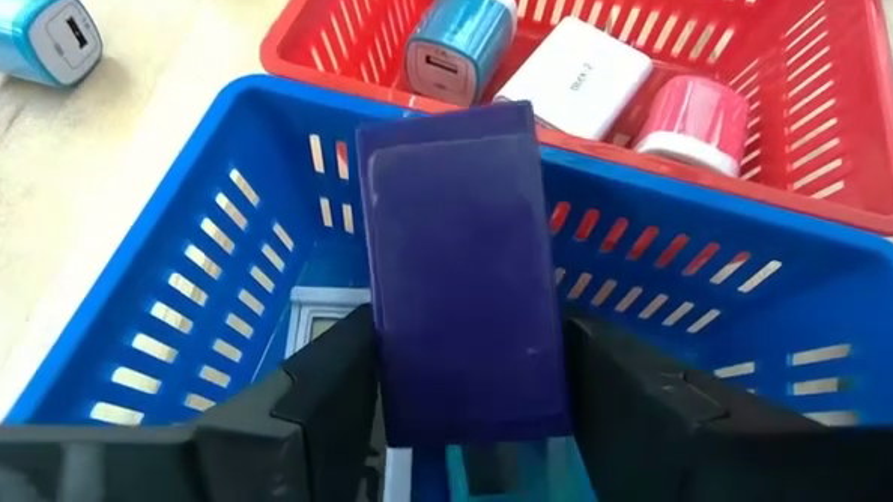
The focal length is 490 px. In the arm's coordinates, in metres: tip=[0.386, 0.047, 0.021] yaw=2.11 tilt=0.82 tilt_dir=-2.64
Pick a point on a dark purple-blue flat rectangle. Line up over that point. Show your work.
Dark purple-blue flat rectangle: pixel (463, 247)
Where the gripper would land: (470, 320)
Error right in the picture ≈ -0.004 m
Error up in the picture ≈ 0.005 m
Picture right, in the arm's axes = (cos(yaw), sin(yaw)) = (cos(2.11), sin(2.11)) = (-0.513, 0.858)
Picture up, in the arm's axes = (-sin(yaw), cos(yaw)) = (-0.858, -0.513)
Move = error right × picture right + error up × picture up = -0.004 × (-0.513, 0.858) + 0.005 × (-0.858, -0.513) = (-0.002, -0.006) m
Target = tip + move = (0.386, 0.047) + (-0.002, -0.006) = (0.384, 0.041) m
Length of the move = √((-0.002)² + (-0.006)²) = 0.006 m
Already lined up (within 0.02 m)? 0.006 < 0.02, so yes
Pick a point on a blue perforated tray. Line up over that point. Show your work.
Blue perforated tray: pixel (166, 292)
Where the gripper would land: (470, 320)
Error right in the picture ≈ -0.064 m
Error up in the picture ≈ 0.002 m
Picture right, in the arm's axes = (cos(yaw), sin(yaw)) = (cos(2.11), sin(2.11)) = (-0.513, 0.858)
Picture up, in the arm's axes = (-sin(yaw), cos(yaw)) = (-0.858, -0.513)
Move = error right × picture right + error up × picture up = -0.064 × (-0.513, 0.858) + 0.002 × (-0.858, -0.513) = (0.031, -0.056) m
Target = tip + move = (0.386, 0.047) + (0.031, -0.056) = (0.417, -0.009) m
Length of the move = √(0.031² + (-0.056)²) = 0.064 m
Already lined up (within 0.02 m)? 0.064 ≥ 0.02, so no
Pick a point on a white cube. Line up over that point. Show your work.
White cube: pixel (587, 83)
Where the gripper would land: (470, 320)
Error right in the picture ≈ 0.042 m
Error up in the picture ≈ 0.081 m
Picture right, in the arm's axes = (cos(yaw), sin(yaw)) = (cos(2.11), sin(2.11)) = (-0.513, 0.858)
Picture up, in the arm's axes = (-sin(yaw), cos(yaw)) = (-0.858, -0.513)
Move = error right × picture right + error up × picture up = 0.042 × (-0.513, 0.858) + 0.081 × (-0.858, -0.513) = (-0.091, -0.006) m
Target = tip + move = (0.386, 0.047) + (-0.091, -0.006) = (0.295, 0.041) m
Length of the move = √((-0.091)² + (-0.006)²) = 0.091 m
Already lined up (within 0.02 m)? 0.091 ≥ 0.02, so no
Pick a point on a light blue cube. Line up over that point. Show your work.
Light blue cube: pixel (30, 29)
Where the gripper would land: (470, 320)
Error right in the picture ≈ -0.142 m
Error up in the picture ≈ 0.102 m
Picture right, in the arm's axes = (cos(yaw), sin(yaw)) = (cos(2.11), sin(2.11)) = (-0.513, 0.858)
Picture up, in the arm's axes = (-sin(yaw), cos(yaw)) = (-0.858, -0.513)
Move = error right × picture right + error up × picture up = -0.142 × (-0.513, 0.858) + 0.102 × (-0.858, -0.513) = (-0.015, -0.174) m
Target = tip + move = (0.386, 0.047) + (-0.015, -0.174) = (0.371, -0.127) m
Length of the move = √((-0.015)² + (-0.174)²) = 0.175 m
Already lined up (within 0.02 m)? 0.175 ≥ 0.02, so no
